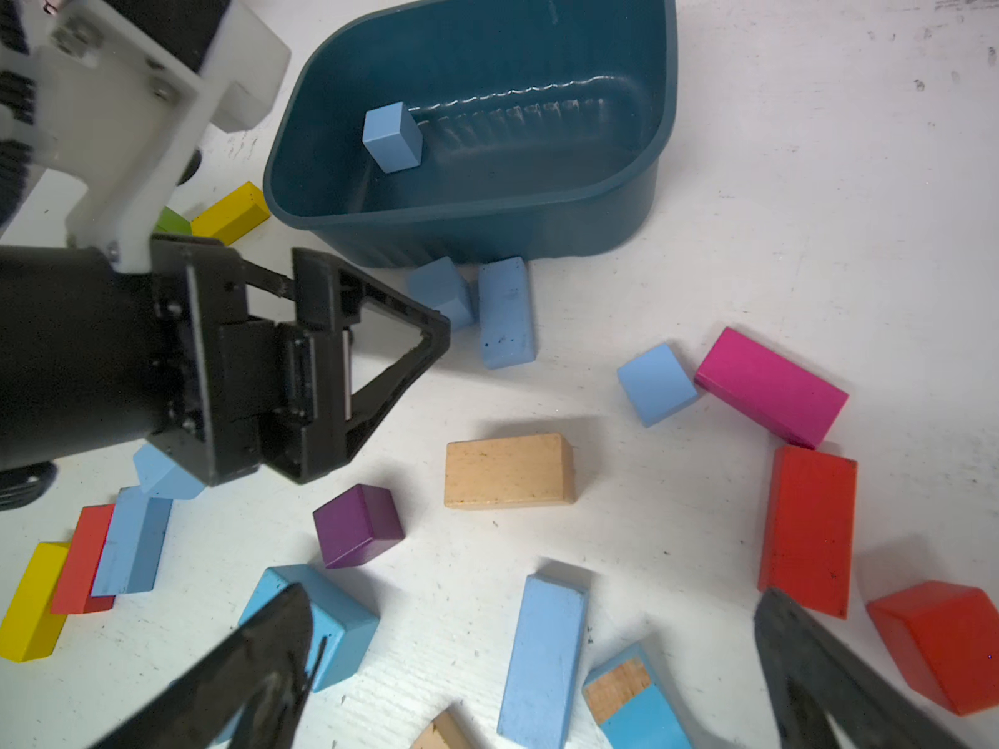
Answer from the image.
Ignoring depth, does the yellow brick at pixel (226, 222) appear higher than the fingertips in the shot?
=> yes
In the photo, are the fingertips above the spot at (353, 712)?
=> yes
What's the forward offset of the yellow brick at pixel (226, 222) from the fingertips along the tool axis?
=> around 0.287 m
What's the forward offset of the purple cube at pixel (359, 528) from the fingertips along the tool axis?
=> around 0.092 m
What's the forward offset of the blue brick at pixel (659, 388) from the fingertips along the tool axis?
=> around 0.124 m
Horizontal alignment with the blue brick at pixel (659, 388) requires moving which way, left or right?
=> right
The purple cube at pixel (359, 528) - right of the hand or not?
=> no
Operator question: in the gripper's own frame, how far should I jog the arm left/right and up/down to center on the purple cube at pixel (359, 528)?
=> 0.088 m left, 0.071 m down
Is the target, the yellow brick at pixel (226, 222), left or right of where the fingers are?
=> left
